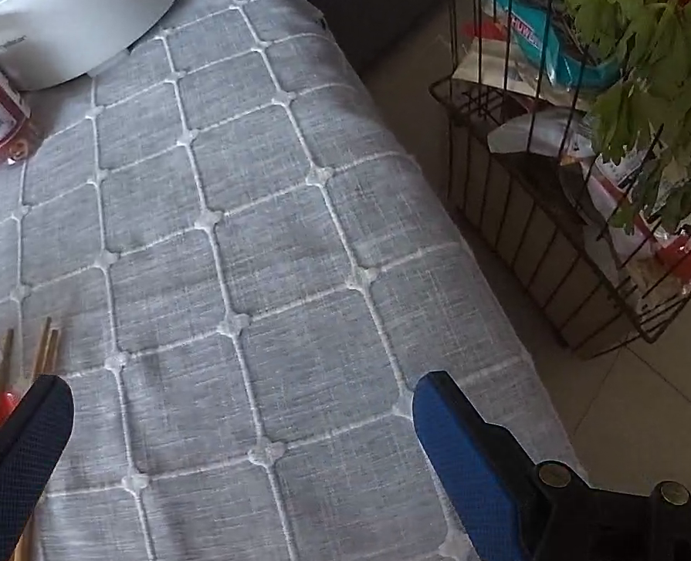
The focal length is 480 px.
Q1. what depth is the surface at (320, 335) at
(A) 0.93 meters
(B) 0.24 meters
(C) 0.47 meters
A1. B

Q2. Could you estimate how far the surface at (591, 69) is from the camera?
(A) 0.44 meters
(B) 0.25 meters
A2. B

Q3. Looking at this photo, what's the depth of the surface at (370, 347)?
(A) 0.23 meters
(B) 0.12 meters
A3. A

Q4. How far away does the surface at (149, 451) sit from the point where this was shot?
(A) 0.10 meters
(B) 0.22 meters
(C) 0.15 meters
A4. B

